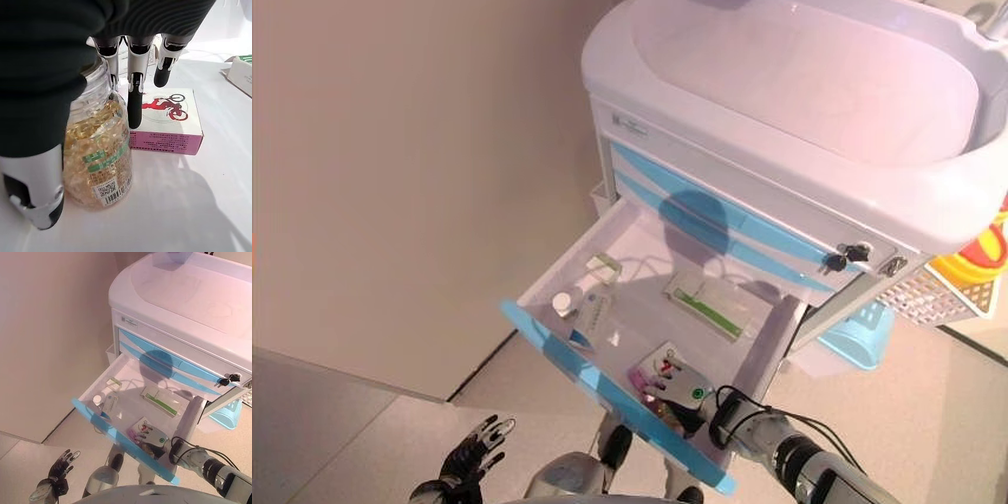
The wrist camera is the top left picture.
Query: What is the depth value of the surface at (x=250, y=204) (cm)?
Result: Roughly 9.6 cm.
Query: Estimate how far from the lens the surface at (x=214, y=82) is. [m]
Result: The depth is 0.199 m.
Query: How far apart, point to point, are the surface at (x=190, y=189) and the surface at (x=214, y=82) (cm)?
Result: It's about 14.9 cm.
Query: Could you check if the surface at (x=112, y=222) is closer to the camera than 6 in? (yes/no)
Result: Yes.
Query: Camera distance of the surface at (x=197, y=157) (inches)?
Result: 4.8 in.
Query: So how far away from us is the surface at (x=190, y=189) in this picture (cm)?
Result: I'd say 10.6 cm.
